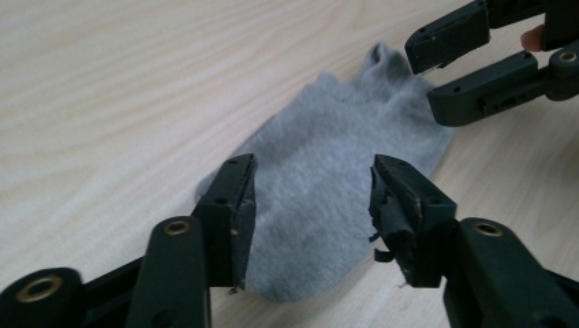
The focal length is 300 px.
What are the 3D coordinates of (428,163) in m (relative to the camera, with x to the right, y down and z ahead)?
(0.080, 0.000, 0.169)

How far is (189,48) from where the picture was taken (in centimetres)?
18.6

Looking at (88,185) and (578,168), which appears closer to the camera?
(88,185)

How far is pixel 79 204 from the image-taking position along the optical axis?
0.125m

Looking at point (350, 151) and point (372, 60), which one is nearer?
point (350, 151)

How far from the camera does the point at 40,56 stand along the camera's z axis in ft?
0.529

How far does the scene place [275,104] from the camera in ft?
0.574

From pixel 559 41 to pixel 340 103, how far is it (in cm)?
10.6

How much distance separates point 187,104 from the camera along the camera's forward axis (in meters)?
0.163

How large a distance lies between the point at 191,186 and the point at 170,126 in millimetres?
37

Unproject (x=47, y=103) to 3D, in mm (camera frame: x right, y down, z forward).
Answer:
(-121, -30, 147)

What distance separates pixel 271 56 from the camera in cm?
19.6

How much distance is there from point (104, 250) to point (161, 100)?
82 mm

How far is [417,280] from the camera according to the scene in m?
0.069

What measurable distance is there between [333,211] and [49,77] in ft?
0.536

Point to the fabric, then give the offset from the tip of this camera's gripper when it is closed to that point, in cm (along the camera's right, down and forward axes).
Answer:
[321, 170], offset (0.6, -0.3, 3.5)

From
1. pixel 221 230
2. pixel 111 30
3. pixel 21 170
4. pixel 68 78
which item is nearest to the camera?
pixel 221 230

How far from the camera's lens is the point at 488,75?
12.2 centimetres
